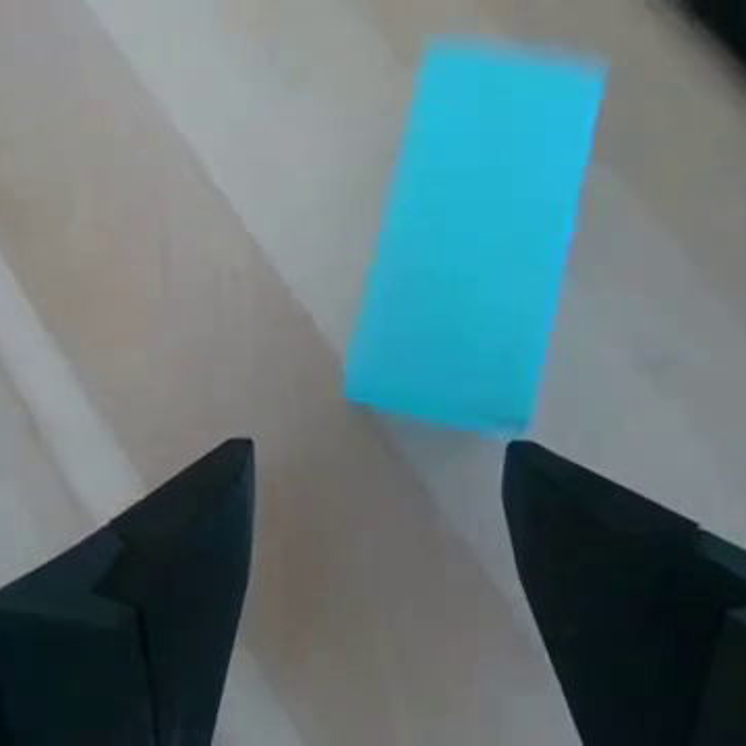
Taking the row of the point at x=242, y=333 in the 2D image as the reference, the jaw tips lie below it.
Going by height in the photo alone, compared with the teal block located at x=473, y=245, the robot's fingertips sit lower.
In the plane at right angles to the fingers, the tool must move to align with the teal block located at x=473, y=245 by 1.6 cm to the right and 3.7 cm up.
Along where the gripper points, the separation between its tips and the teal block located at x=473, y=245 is 1.2 cm.
